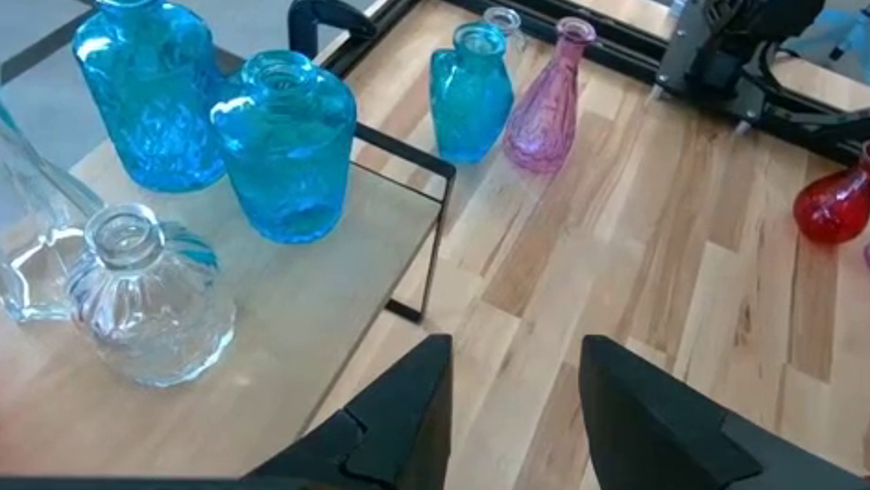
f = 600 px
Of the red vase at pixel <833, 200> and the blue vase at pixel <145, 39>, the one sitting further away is the red vase.
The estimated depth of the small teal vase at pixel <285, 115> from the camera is 27.6 cm.
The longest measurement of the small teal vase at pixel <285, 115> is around 10.1 cm.
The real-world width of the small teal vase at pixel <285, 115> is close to 6.4 cm.
